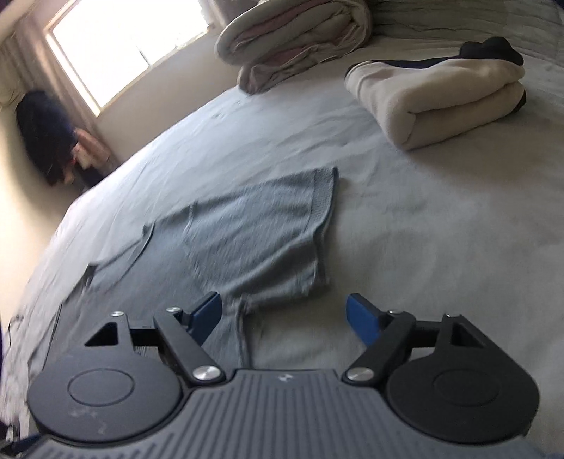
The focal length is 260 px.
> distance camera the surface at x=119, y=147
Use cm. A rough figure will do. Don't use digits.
one hundred ninety-nine centimetres
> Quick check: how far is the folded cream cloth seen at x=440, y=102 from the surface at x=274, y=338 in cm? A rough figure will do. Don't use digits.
twenty-three centimetres
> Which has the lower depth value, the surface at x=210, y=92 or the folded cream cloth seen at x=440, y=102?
the folded cream cloth seen at x=440, y=102
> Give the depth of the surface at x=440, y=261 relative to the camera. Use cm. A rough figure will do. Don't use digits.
thirteen centimetres
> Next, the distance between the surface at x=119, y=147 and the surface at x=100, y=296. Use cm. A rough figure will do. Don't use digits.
two hundred thirty-one centimetres
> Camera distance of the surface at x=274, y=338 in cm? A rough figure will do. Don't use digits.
fifteen centimetres
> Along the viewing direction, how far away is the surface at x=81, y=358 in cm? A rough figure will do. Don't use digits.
four centimetres
